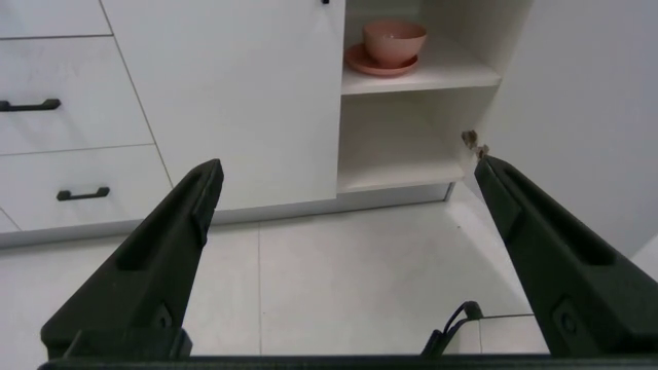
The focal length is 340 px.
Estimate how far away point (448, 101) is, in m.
0.94
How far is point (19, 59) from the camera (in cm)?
55.0
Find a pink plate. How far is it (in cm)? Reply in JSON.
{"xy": [360, 61], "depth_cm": 75.8}
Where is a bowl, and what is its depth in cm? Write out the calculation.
Position in the image: (398, 44)
Opposite edges: (364, 43), (423, 43)
Span in the image = 423 - 364 = 59 px
True span ~ 12.5 cm
Distance from the camera = focal length * true span / span in the image = 340 * 12.5 / 59 = 72.0 cm
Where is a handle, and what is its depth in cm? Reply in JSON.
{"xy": [101, 193], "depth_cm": 72.0}
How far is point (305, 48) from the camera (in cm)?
61.6
